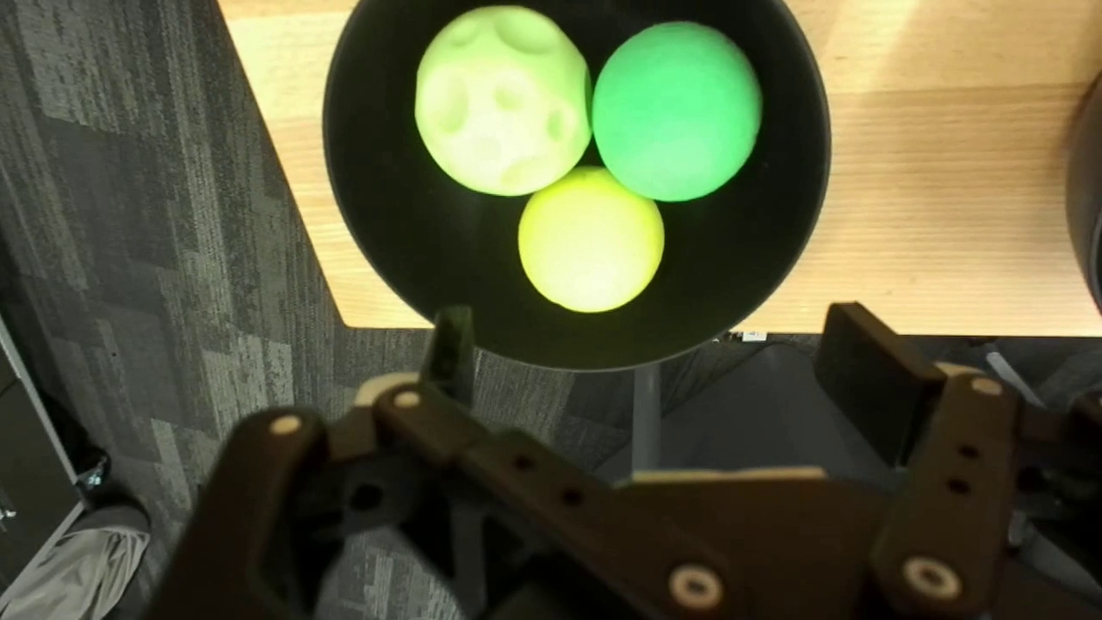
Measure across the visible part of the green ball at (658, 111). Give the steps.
Actual size ≈ 5.4 cm
Endpoints: (592, 111), (761, 111)
Size in the image = 761 - 592 = 169 px
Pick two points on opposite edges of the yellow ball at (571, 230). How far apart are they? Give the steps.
Actual size ≈ 5.6 cm
Endpoints: (529, 202), (649, 282)
Size in the image = sqrt((649 - 529)^2 + (282 - 202)^2) = 144 px
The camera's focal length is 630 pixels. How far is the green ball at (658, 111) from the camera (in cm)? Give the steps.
Depth = focal length * actual size / size in the image = 630 * 5.4 / 169 = 20.1 cm
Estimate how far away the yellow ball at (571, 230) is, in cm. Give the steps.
Depth = focal length * actual size / size in the image = 630 * 5.6 / 144 = 24.5 cm
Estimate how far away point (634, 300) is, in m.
0.269
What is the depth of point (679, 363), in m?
1.550
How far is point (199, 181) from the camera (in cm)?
137.3
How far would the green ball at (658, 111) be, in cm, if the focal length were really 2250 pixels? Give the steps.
Depth = focal length * actual size / size in the image = 2250 * 5.4 / 169 = 71.9 cm
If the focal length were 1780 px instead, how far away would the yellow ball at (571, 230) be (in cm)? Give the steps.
Depth = focal length * actual size / size in the image = 1780 * 5.6 / 144 = 69.2 cm
